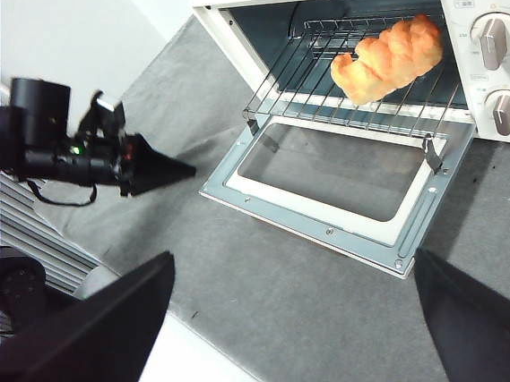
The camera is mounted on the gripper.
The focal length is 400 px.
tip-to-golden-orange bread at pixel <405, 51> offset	right: 9.8 cm, up: 3.7 cm and forward: 26.7 cm
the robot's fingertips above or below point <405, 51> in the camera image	below
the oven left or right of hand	right
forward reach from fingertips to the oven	32.9 cm
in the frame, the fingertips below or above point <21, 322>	above
